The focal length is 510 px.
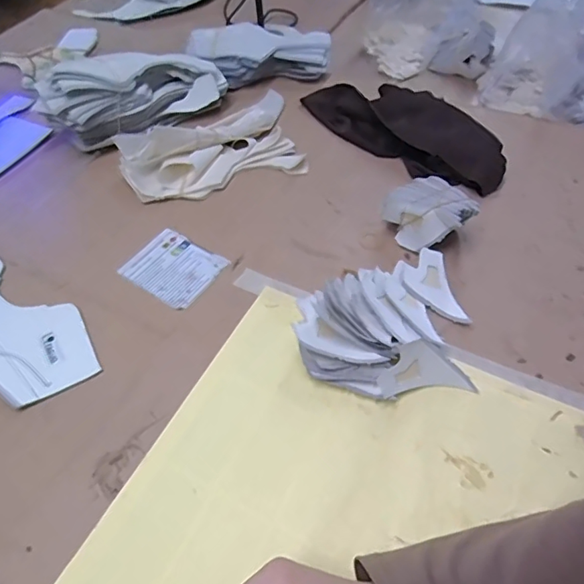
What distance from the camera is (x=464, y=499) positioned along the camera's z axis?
1.174 ft

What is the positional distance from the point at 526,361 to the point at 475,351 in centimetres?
4.0

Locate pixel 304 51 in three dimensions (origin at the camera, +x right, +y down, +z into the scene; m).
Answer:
(0.016, -0.317, 0.668)

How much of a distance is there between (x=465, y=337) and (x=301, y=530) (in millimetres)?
209

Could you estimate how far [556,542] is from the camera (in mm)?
288

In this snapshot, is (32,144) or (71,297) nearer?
(71,297)

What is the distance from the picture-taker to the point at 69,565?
1.119ft

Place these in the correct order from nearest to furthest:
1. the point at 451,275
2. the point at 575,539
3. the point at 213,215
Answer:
the point at 575,539 < the point at 451,275 < the point at 213,215

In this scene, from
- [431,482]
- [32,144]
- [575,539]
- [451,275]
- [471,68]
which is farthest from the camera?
[471,68]

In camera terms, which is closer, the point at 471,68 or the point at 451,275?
the point at 451,275

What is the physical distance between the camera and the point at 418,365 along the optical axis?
0.395m

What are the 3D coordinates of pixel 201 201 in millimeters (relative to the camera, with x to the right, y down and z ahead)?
(-98, -98, 550)

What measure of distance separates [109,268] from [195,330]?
117mm

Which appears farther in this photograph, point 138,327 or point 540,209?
point 540,209

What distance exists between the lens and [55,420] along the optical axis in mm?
405

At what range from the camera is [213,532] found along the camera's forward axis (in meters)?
0.353

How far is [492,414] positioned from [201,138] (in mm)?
414

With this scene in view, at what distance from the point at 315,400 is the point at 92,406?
0.181 m

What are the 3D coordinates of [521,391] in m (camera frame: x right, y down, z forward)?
(0.183, 0.079, 0.403)

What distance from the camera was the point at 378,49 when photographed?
775 millimetres

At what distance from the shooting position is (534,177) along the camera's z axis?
542 mm

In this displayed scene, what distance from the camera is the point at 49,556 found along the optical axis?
34.8 centimetres

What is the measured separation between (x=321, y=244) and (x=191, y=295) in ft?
0.457
